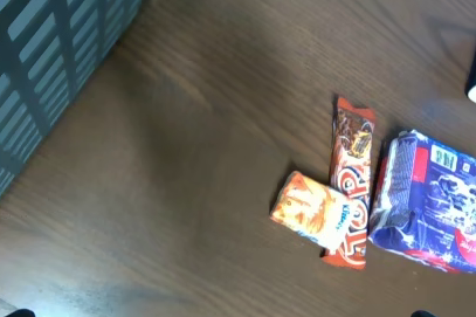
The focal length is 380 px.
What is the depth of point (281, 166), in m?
0.403
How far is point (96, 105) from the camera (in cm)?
35.9
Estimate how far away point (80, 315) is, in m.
0.338
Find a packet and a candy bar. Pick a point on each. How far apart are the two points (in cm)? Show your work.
Packet: pixel (352, 118), depth ≈ 40.9 cm
Candy bar: pixel (435, 208), depth ≈ 37.6 cm
Offset in the image plane ≈ 12.0 cm
Depth offset = 40.9 − 37.6 = 3.3 cm
Distance = √(offset in the image plane² + depth offset²) = √(12.0² + 3.3²) = 12.4 cm
